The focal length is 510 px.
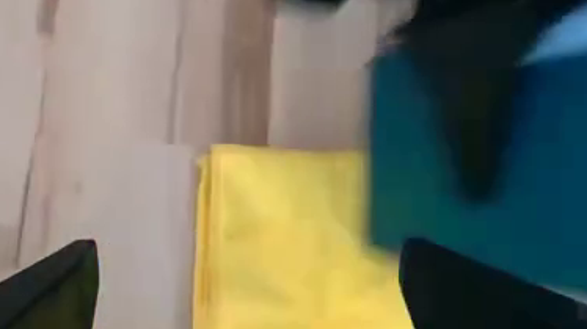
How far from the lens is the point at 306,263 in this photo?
0.28 meters

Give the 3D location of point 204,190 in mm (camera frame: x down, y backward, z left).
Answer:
(15, -287, 51)

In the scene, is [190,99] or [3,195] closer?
[3,195]

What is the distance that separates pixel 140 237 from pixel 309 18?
0.580 ft

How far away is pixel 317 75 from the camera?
329 millimetres

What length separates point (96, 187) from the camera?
0.889 ft

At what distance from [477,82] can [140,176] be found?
0.574ft

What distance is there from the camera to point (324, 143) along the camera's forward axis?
0.32 m

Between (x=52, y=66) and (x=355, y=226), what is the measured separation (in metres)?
0.20

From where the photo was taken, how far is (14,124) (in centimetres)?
26.5

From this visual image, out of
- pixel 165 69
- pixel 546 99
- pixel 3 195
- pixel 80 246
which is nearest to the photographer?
pixel 80 246

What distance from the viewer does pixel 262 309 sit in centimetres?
26.4

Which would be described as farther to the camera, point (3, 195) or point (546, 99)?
point (3, 195)

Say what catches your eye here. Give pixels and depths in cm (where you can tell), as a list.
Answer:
- teal-backed tablet [564,184]
- yellow microfiber cloth [313,304]: 27.1 cm

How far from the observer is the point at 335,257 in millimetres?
282

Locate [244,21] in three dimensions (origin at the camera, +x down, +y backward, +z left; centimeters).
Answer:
(-9.0, -32.3, 3.2)

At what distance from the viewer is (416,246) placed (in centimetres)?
10.7

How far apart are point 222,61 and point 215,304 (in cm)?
14.5
